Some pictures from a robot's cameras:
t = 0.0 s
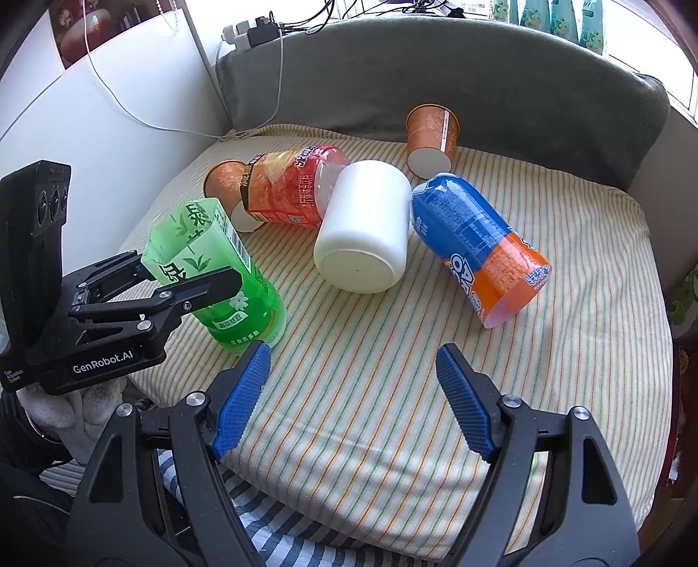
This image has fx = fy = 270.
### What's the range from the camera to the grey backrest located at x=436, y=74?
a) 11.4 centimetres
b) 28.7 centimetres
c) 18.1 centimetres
b

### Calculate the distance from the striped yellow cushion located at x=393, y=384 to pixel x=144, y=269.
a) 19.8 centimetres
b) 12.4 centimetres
a

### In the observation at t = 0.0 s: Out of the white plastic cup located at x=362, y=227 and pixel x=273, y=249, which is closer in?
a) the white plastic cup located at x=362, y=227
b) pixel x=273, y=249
a

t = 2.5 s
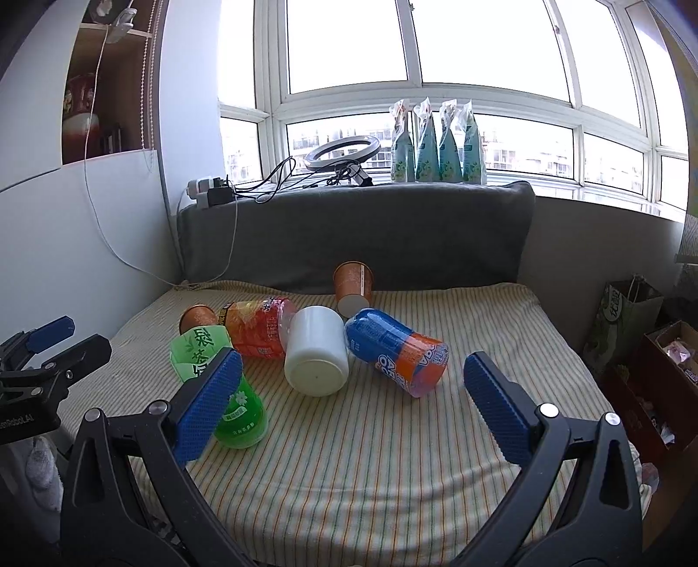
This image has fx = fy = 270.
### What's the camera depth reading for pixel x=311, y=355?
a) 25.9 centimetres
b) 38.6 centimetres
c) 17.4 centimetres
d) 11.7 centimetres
a

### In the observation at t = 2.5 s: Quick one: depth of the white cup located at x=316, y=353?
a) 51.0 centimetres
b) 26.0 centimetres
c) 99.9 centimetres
b

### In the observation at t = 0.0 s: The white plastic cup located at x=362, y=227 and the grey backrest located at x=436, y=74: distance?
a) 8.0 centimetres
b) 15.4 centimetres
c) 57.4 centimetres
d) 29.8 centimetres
d

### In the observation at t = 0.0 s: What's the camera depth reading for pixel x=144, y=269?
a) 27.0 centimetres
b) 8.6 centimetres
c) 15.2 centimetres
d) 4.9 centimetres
c

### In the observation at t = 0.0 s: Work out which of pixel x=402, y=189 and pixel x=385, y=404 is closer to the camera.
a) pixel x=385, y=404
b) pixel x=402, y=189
a

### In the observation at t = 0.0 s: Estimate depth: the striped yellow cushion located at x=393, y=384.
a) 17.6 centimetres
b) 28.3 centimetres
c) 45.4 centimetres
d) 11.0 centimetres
a

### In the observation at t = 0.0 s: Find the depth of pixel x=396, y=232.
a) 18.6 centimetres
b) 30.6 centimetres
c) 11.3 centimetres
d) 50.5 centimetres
a

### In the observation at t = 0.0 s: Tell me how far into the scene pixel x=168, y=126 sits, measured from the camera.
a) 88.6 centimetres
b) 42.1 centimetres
b

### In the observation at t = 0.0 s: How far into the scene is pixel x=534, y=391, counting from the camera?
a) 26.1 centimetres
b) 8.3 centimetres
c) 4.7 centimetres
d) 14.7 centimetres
d

